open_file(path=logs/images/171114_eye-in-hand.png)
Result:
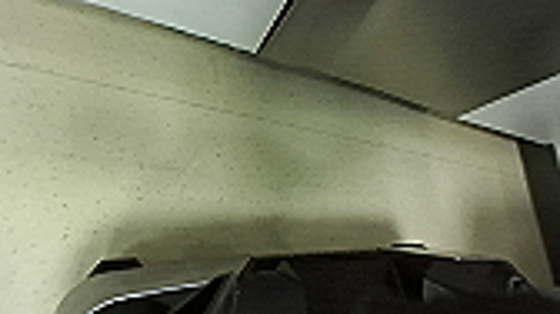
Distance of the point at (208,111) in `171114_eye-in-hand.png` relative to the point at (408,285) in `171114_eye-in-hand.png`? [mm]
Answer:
495
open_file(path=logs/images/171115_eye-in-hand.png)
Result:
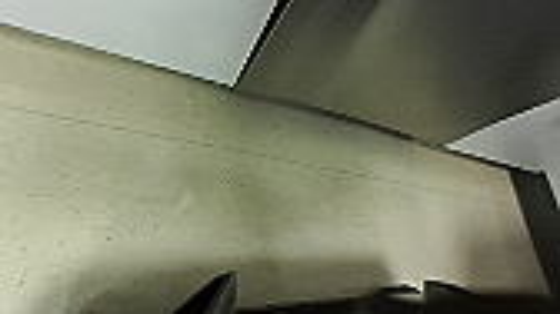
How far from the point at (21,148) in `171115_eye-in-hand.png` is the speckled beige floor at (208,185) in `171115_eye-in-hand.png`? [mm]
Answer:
322
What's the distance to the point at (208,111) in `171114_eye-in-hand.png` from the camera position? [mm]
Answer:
657
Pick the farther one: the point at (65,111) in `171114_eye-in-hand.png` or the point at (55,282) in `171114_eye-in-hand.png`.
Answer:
point at (65,111) in `171114_eye-in-hand.png`
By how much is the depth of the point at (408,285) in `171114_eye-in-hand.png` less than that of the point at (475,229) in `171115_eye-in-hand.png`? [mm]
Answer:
512
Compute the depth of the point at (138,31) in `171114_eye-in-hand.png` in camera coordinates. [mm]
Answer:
639
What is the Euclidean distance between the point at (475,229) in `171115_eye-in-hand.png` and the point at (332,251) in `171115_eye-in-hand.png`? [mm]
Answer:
556
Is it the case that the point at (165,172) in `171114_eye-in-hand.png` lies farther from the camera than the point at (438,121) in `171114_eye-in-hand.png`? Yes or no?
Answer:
No
